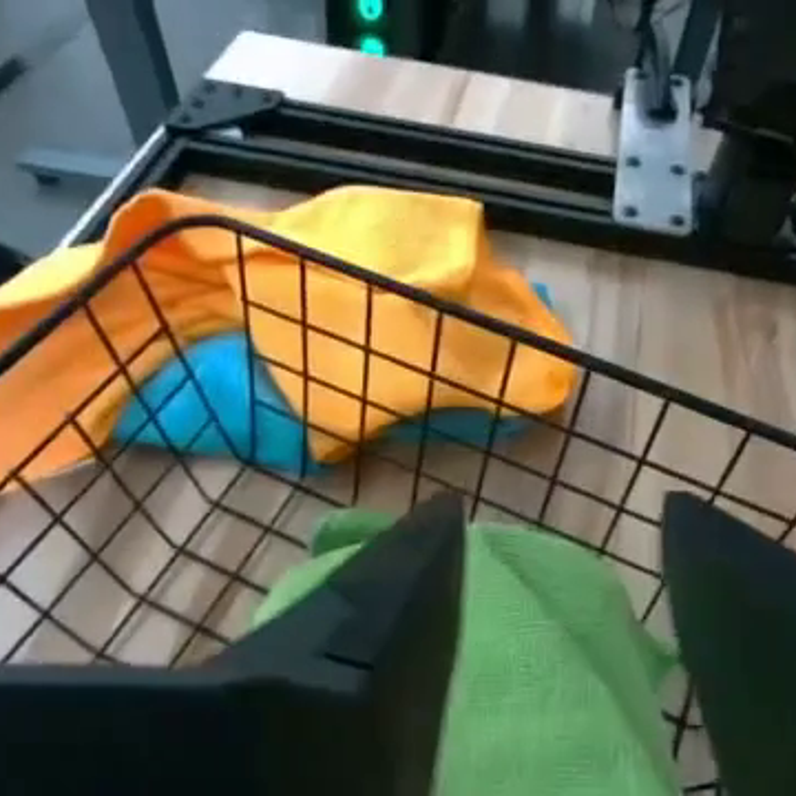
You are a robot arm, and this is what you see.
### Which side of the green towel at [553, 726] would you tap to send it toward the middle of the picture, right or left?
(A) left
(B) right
B

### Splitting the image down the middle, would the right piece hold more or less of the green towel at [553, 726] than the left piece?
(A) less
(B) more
B

